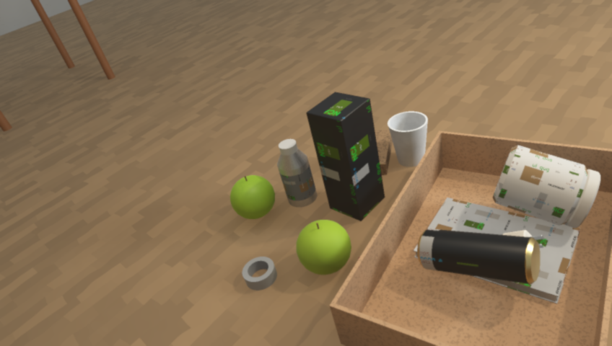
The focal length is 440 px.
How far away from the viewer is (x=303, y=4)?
1.867 m

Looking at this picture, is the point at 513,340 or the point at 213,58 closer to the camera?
the point at 513,340

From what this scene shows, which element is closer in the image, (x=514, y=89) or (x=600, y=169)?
(x=600, y=169)

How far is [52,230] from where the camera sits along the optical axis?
35.23 inches

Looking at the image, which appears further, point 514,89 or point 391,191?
point 514,89

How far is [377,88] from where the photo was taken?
1088 mm

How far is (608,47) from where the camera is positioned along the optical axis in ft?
3.282

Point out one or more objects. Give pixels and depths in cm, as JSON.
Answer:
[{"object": "can", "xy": [481, 254], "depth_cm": 51.7}, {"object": "bottle", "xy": [296, 174], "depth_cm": 74.0}, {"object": "cup", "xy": [408, 140], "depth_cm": 76.2}]

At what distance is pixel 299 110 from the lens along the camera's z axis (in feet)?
3.551

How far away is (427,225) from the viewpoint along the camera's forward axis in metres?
0.673

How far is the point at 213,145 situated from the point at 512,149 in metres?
0.658

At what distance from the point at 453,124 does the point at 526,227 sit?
1.069ft

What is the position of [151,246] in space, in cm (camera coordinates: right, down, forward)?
(-27.3, 13.1, 78.2)

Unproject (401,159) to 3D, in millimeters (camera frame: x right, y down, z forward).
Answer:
(173, -24, 802)

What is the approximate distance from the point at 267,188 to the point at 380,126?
1.043ft

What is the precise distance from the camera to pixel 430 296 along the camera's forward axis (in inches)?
22.45

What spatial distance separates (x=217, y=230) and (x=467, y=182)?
0.433 meters

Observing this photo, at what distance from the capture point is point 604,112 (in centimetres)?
81.0
